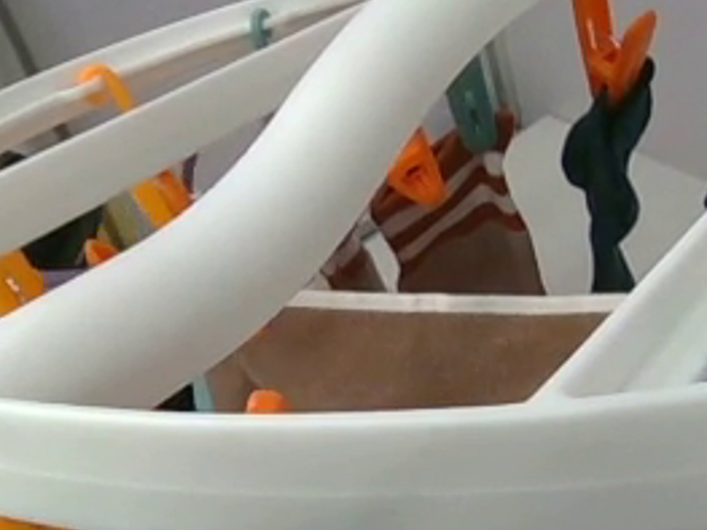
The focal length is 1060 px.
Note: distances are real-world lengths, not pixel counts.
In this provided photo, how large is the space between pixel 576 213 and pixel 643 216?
0.049m

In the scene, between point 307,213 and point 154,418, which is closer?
point 154,418

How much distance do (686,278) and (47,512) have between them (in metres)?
0.082

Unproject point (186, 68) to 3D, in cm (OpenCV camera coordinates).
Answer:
(-5.6, -6.5, 35.7)

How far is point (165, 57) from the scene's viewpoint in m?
0.353

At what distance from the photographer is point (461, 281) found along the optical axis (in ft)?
1.318

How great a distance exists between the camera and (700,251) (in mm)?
134

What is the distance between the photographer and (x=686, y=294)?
0.129 metres

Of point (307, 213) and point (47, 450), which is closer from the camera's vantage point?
point (47, 450)

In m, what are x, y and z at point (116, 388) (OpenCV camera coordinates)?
(-0.033, 0.017, 0.147)

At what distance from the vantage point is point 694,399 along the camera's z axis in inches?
4.03

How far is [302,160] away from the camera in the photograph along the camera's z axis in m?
0.177

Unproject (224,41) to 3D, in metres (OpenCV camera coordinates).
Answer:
(-0.043, -0.074, 0.357)

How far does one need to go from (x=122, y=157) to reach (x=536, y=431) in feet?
0.569

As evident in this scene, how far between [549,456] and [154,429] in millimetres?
42

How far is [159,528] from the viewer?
0.117 meters

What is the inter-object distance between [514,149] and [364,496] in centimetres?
81.8

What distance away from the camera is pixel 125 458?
115 millimetres

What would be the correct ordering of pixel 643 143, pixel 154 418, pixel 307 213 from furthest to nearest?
pixel 643 143 > pixel 307 213 > pixel 154 418

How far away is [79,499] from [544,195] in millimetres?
756

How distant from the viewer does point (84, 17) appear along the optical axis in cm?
71.7

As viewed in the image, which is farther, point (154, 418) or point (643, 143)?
point (643, 143)

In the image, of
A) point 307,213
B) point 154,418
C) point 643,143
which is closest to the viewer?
point 154,418
